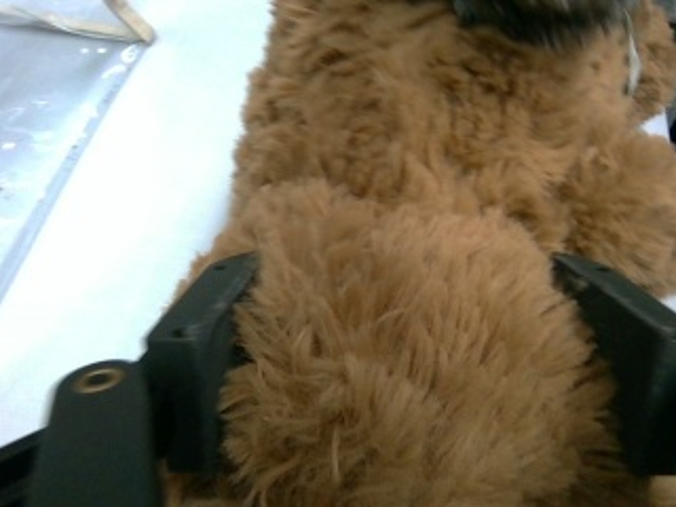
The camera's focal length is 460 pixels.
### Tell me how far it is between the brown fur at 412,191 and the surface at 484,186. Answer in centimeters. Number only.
2.2

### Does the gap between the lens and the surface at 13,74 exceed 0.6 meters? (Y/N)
N

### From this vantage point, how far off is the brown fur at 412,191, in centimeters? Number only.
12.7

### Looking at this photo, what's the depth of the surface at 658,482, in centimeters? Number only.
7.5

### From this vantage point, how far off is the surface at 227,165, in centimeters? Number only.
24.1

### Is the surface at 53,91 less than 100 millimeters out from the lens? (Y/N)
N

